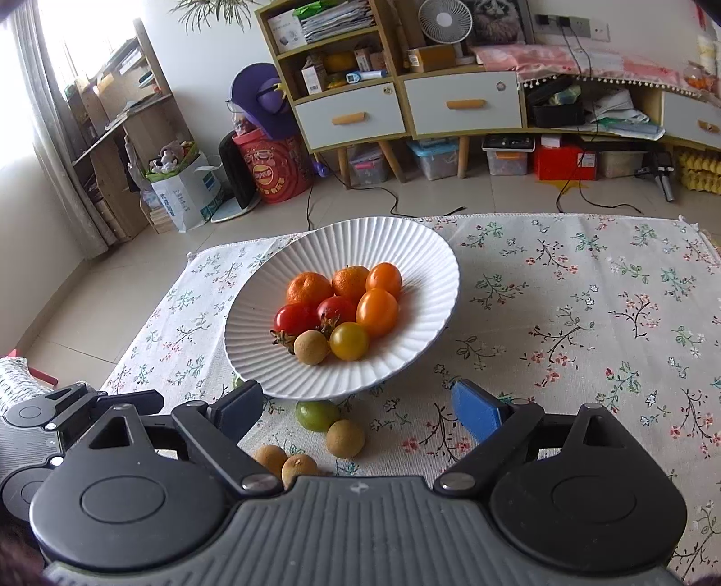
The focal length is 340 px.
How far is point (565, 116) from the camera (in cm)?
76.9
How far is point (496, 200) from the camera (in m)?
0.953
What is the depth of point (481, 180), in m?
1.055
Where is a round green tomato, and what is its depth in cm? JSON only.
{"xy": [316, 416], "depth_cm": 22.1}
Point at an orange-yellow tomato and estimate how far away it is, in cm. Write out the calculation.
Location: (376, 312)
Endpoints: (362, 296), (393, 327)
Apparent span = √((393 − 362)² + (327 − 296)²) = 44 px
Physical span ≈ 3.3 cm
Distance from the camera = focal length × physical span / apparent span = 340 × 3.3 / 44 = 25.5 cm
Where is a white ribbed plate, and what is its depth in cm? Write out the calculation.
Location: (426, 263)
Endpoints: (233, 367), (451, 251)
Apparent span = √((451 − 233)² + (367 − 251)²) = 247 px
Physical span ≈ 19.8 cm
Distance from the camera = focal length × physical span / apparent span = 340 × 19.8 / 247 = 27.3 cm
